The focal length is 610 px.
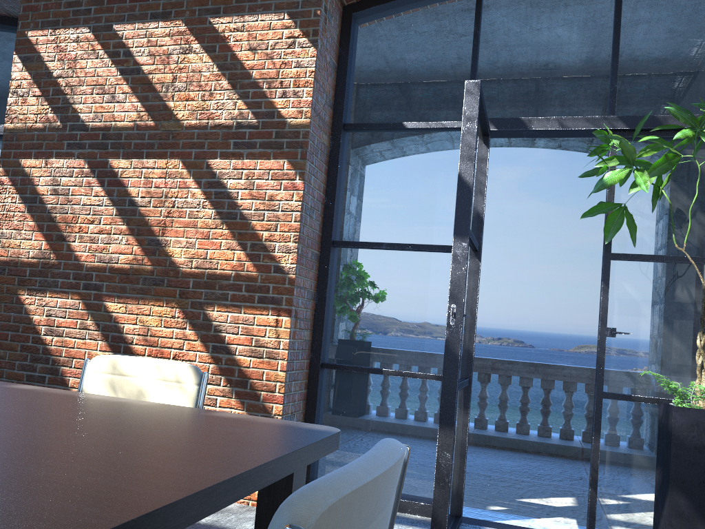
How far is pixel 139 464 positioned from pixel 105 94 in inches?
150

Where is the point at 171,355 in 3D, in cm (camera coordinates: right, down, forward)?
(-117, 43, 394)

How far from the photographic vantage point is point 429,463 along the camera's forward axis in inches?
153

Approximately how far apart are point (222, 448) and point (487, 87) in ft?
11.0

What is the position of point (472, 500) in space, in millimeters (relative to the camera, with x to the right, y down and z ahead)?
(845, 1486, 4289)

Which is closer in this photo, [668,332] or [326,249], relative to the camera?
[668,332]

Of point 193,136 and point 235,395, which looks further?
point 193,136

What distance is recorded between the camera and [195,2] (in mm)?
4147

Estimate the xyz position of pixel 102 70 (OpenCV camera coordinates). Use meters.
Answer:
(-1.76, -1.54, 4.31)

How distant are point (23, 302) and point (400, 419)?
277 cm

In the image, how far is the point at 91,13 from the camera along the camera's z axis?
4.39 metres

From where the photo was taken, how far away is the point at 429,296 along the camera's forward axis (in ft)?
13.1

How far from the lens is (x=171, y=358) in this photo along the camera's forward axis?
12.9ft

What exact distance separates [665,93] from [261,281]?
8.92 feet

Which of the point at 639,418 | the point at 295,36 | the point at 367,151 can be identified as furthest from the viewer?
the point at 367,151

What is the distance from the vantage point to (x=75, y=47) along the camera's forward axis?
4.40 metres

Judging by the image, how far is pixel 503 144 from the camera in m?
7.66

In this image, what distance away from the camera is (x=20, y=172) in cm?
444

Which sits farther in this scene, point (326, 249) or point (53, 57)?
point (53, 57)

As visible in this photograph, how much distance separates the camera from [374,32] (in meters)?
4.27

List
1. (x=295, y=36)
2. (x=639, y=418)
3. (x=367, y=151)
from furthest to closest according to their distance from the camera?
(x=367, y=151) → (x=295, y=36) → (x=639, y=418)

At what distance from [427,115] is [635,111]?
129 centimetres

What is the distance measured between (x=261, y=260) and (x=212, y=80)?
1.28m
